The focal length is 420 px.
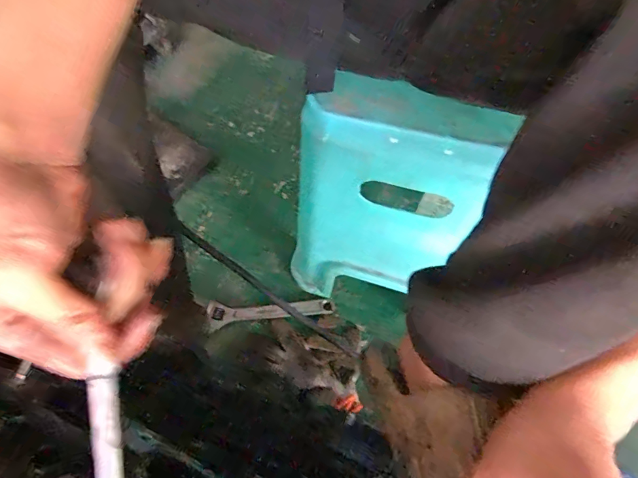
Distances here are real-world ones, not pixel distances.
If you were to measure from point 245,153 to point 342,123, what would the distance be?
602 mm

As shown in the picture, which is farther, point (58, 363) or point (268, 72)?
point (268, 72)

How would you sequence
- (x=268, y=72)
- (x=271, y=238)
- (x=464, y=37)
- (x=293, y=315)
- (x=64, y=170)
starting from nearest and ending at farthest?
(x=64, y=170) → (x=464, y=37) → (x=293, y=315) → (x=271, y=238) → (x=268, y=72)

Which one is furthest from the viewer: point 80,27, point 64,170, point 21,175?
point 80,27

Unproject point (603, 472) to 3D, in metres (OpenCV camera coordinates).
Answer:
(0.138, 0.113, 0.215)

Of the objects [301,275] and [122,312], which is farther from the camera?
[301,275]

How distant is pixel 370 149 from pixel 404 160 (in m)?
0.04

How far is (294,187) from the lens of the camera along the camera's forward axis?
996 mm

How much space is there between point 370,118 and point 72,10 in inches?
12.46

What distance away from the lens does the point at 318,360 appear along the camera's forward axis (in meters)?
0.78

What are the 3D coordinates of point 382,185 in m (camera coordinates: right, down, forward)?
(0.081, -0.069, 0.538)

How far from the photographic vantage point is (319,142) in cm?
52.1

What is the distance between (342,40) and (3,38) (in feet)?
0.90

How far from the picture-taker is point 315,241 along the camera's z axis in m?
0.70

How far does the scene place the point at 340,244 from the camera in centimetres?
67.1

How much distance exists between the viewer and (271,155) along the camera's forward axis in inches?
41.03

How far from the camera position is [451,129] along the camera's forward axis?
44.9 cm

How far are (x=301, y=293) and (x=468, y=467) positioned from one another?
2.070 feet

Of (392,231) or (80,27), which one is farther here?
(392,231)

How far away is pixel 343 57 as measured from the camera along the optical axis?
0.40 metres

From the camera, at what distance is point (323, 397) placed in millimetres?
735

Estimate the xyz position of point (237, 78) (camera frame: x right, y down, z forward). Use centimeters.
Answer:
(-21.9, -43.2, 109.9)

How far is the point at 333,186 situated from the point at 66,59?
1.246ft
